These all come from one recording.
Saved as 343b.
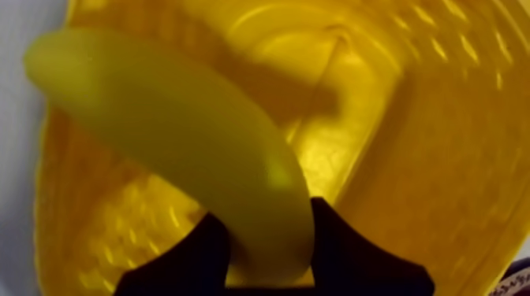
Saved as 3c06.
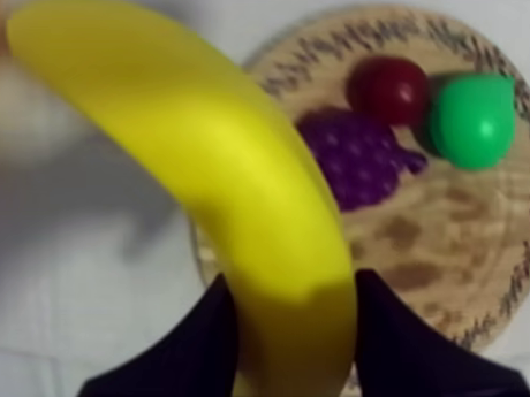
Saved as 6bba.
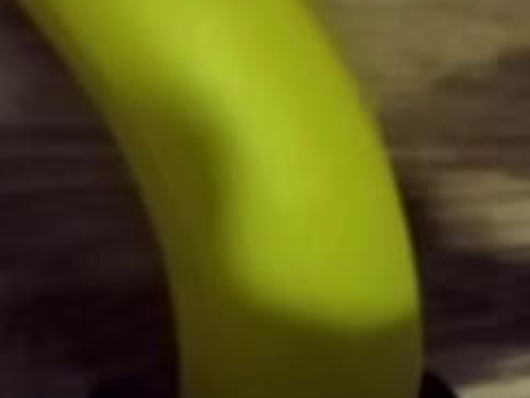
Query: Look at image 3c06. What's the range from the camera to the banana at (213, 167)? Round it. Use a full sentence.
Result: Measured from the camera, the banana at (213, 167) is 10cm away.
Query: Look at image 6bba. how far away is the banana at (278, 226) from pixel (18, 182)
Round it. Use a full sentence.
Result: From pixel (18, 182) to the banana at (278, 226) it is 5cm.
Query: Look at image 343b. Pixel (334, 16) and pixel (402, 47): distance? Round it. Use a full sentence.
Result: distance from pixel (334, 16) to pixel (402, 47) is roughly 5cm
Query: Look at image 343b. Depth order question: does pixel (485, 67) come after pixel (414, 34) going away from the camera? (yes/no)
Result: no
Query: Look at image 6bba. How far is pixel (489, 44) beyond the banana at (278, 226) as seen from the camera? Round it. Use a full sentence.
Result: Relative to the banana at (278, 226), pixel (489, 44) is further back by 3cm.
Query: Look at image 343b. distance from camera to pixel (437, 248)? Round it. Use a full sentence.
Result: From the lens, pixel (437, 248) is about 14cm away.
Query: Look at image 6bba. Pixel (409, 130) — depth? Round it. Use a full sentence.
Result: From where the picture was taken, pixel (409, 130) is about 13cm away.
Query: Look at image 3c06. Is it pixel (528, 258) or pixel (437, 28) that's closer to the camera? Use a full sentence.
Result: Of the two, pixel (528, 258) and pixel (437, 28), the one nearest the camera is pixel (437, 28).
